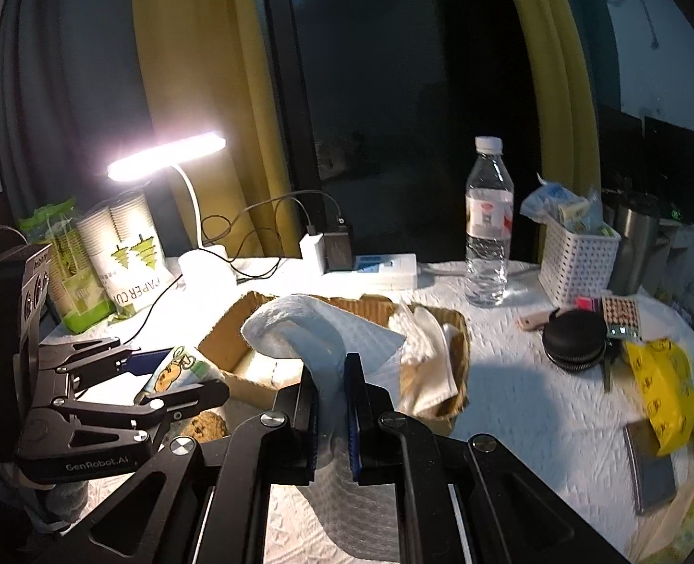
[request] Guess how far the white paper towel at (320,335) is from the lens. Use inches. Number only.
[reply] 4.3
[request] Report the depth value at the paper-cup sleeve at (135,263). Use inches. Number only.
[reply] 16.9
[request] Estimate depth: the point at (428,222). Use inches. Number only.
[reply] 34.2
